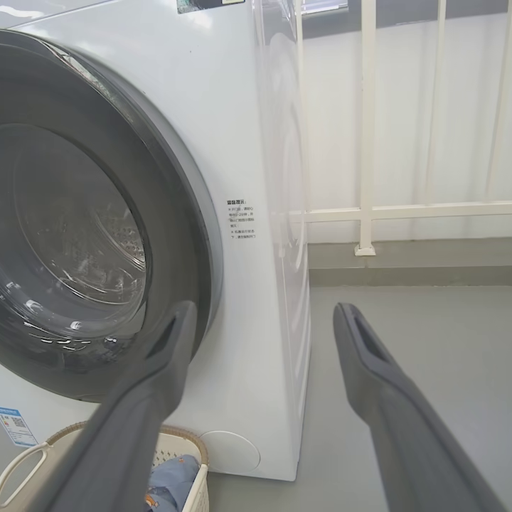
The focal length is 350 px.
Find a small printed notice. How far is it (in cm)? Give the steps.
Location: (240, 210)
Edge pixels: (239, 199), (243, 238)
Size in the image = √((243 - 239)² + (238 - 199)²) = 39 px
Actual size ≈ 4.4 cm
Depth = focal length · actual size / size in the image = 350 · 4.4 / 39 = 39.5 cm
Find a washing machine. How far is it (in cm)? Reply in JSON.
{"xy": [75, 136], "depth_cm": 35.4}
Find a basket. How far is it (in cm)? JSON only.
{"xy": [177, 443], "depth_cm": 52.1}
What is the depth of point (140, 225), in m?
0.379
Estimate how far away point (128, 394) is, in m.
0.073
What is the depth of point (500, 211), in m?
1.069
